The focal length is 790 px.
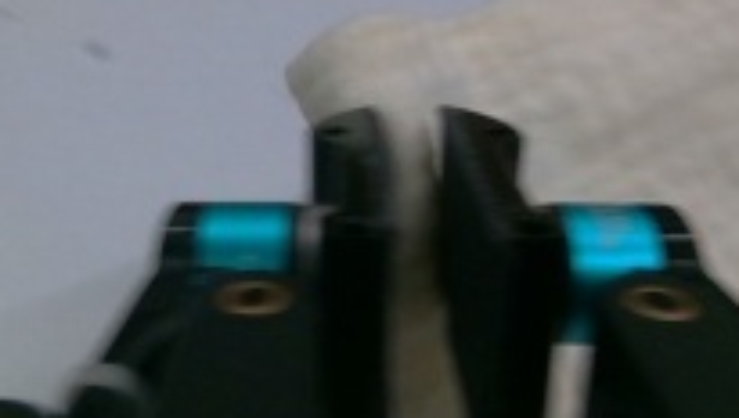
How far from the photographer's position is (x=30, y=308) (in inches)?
7.16

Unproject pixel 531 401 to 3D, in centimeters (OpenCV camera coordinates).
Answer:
(1.6, 1.9, 8.3)

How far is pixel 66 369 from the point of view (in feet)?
0.573

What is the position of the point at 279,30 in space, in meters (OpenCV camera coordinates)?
(-0.029, -0.058, 0.248)

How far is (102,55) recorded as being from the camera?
232 millimetres

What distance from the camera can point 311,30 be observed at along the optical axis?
9.82 inches

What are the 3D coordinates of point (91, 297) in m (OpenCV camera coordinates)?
(-0.066, 0.021, 0.185)

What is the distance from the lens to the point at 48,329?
0.588 feet

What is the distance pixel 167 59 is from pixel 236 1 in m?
0.035

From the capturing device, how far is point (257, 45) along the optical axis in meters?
0.242

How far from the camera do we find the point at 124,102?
8.74 inches

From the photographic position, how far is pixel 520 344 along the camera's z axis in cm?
8.0

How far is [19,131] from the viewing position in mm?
212

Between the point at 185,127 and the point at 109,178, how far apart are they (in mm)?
26
